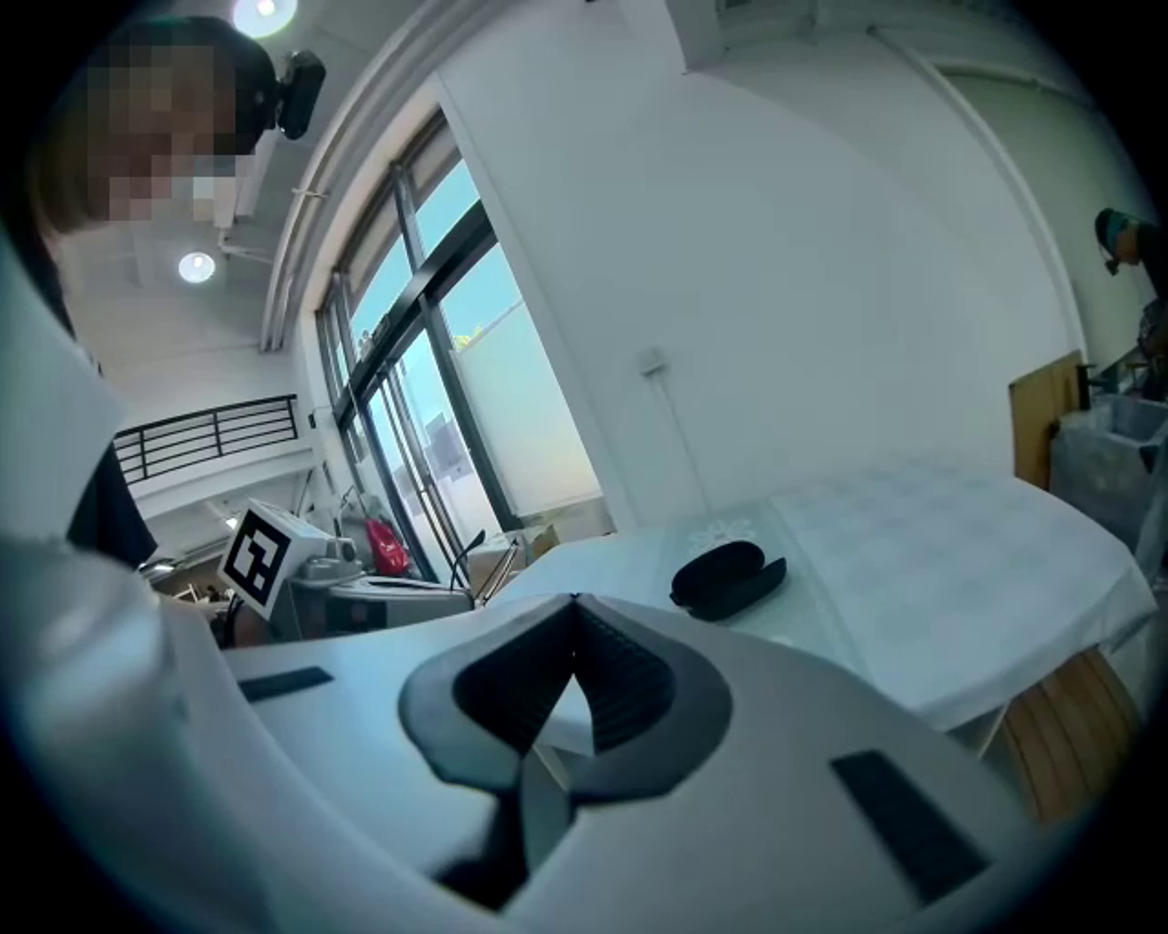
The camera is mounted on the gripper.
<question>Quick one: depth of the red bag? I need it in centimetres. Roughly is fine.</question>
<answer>Its depth is about 214 centimetres.</answer>
